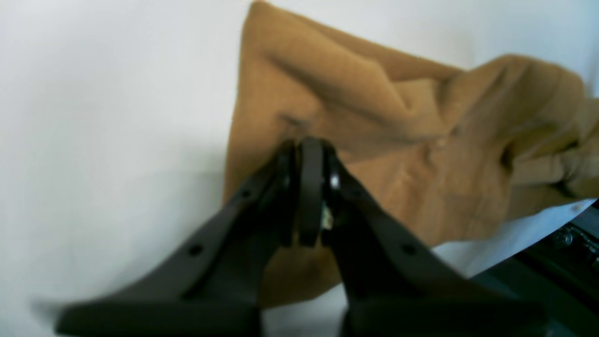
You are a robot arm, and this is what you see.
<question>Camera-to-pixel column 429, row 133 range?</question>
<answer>Approximately 0.152 m.</answer>
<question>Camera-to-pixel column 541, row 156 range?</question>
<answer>Approximately 0.230 m.</answer>
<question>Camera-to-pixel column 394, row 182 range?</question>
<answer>Approximately 0.170 m.</answer>
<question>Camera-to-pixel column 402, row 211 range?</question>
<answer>Approximately 0.180 m.</answer>
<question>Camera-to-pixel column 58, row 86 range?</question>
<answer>Approximately 0.093 m.</answer>
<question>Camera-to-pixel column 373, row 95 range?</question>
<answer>Approximately 0.124 m.</answer>
